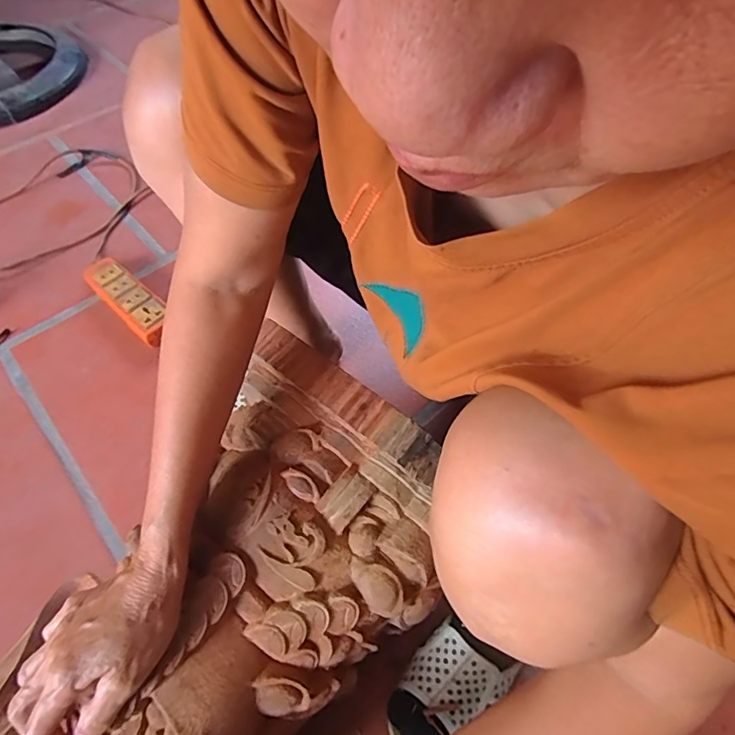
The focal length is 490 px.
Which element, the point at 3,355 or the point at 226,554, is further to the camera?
the point at 3,355

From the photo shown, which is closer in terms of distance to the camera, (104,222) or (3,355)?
(3,355)

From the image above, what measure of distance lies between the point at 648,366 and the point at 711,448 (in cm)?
3.7

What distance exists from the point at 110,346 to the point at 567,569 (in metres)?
0.756

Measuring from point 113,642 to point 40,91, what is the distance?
1.281m

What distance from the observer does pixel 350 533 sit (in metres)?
0.408

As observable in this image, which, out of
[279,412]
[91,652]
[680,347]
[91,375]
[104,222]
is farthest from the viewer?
[104,222]

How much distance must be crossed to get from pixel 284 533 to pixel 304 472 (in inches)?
2.24

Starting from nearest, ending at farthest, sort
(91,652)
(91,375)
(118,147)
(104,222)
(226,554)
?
(91,652) → (226,554) → (91,375) → (104,222) → (118,147)

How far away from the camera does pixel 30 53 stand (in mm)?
1166

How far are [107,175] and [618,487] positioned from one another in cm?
110.3

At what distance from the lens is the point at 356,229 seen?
0.311 metres

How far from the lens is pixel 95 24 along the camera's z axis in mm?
1393

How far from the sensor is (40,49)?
46.44 inches

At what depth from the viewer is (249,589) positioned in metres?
0.384

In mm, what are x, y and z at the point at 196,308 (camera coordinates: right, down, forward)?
(-124, -43, 355)

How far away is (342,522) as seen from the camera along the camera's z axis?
0.402m

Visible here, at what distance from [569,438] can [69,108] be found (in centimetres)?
136.1

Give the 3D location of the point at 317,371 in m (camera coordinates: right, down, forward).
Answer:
(-0.048, 0.004, 0.470)

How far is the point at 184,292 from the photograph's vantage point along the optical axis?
35.6cm

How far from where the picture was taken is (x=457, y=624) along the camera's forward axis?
49.7 centimetres

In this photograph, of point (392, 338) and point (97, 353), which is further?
point (97, 353)

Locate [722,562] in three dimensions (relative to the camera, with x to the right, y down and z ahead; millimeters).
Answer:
(124, 68, 171)
